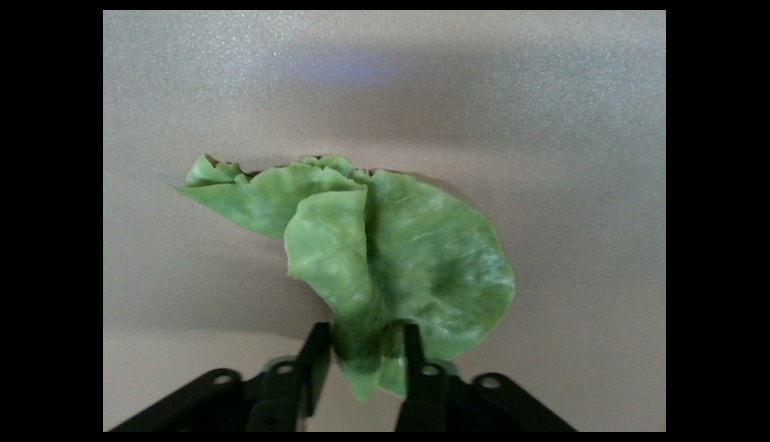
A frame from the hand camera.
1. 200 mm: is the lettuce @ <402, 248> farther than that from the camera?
no
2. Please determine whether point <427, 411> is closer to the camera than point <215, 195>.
yes
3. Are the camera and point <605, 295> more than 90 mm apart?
yes
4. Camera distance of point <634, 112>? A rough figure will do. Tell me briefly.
Roughly 131 mm.
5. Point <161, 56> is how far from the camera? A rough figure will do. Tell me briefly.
Close to 119 mm.
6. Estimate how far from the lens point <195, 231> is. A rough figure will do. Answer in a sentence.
I'd say 147 mm.
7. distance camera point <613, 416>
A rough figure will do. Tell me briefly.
Maybe 204 mm.
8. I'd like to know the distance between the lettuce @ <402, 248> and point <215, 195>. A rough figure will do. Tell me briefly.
Roughly 76 mm.
